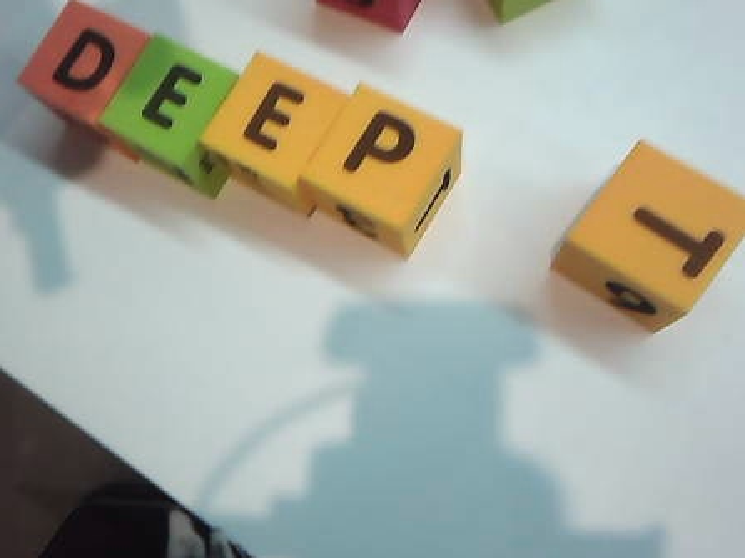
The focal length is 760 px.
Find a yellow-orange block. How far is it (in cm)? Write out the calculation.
Location: (660, 229)
Endpoints: (608, 301), (699, 172)
Size in pixels = √((699 − 608)² + (301 − 172)²) = 158 px
Physical size ≈ 6.0 cm
Distance from the camera = focal length × physical size ÷ size in pixels = 760 × 6.0 ÷ 158 = 28.9 cm
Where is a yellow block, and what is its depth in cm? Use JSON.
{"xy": [268, 129], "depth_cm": 33.2}
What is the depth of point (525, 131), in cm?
35.8
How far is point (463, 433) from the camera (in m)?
0.330
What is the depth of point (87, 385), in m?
0.374
